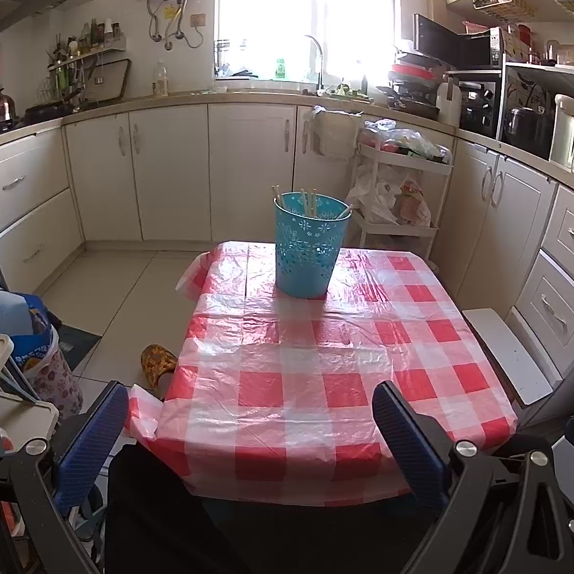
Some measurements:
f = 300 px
Operator: Teleop here, how wide is the blue perforated basket at (x=310, y=247) so I can set the jaws? Measure in cm. Leave out the unit.
Robot: 11.0
Operator: Can you measure the slipper at (x=158, y=363) to the blue perforated basket at (x=310, y=247)? Measure in cm. Leave out the unit.
Robot: 58.9
Operator: Need to know the nearer one: the bag at (x=35, y=348) or the blue perforated basket at (x=310, y=247).
Robot: blue perforated basket
Operator: depth of the slipper at (x=158, y=363)
Measure in cm. Leave out the unit.
Robot: 84.4
